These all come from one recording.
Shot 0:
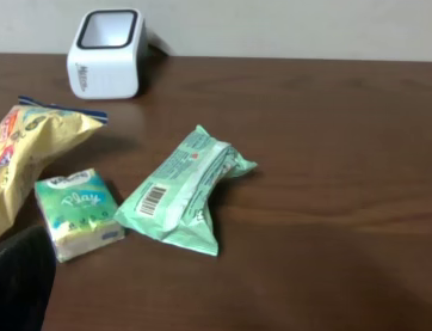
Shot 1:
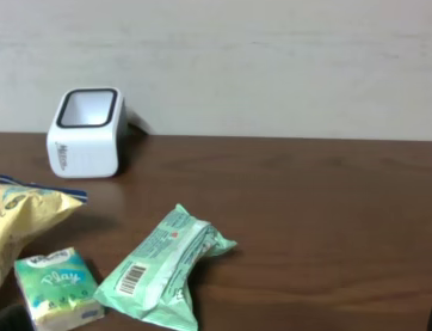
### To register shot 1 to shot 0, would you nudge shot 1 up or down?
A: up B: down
A: up

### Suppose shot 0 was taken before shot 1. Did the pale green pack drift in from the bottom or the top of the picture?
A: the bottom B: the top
B: the top

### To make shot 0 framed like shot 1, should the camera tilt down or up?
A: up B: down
A: up

